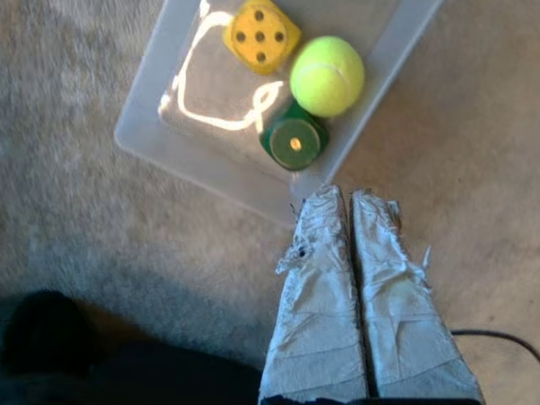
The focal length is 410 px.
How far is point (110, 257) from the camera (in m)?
0.47
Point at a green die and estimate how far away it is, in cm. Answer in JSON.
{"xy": [293, 139], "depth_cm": 36.8}
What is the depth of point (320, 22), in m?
0.38
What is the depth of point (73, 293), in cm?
49.2
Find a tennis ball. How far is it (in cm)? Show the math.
Pixel: (326, 76)
Edges: (299, 49), (354, 104)
Size in the image = √((354 - 299)² + (104 - 49)²) = 78 px
Physical size ≈ 6.4 cm
Distance from the camera = focal length · physical size / size in the image = 410 · 6.4 / 78 = 33.6 cm
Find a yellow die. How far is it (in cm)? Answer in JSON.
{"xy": [262, 34], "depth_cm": 33.0}
